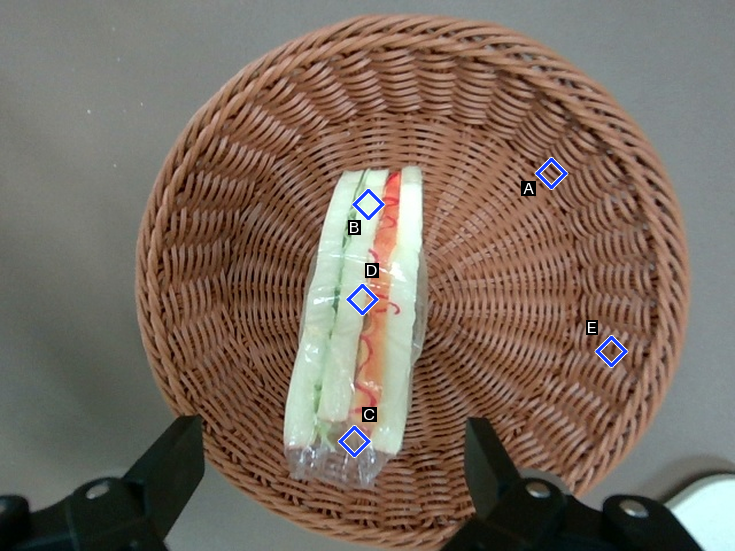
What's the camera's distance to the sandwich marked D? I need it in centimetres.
19.9 centimeters
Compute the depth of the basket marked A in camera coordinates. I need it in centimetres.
25.1 centimeters
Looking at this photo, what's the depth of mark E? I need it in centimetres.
24.8 centimeters
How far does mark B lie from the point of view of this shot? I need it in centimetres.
22.8 centimeters
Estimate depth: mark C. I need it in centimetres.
17.4 centimeters
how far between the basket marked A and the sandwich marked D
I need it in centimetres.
13.6 centimeters
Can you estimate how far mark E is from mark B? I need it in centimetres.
15.9 centimeters
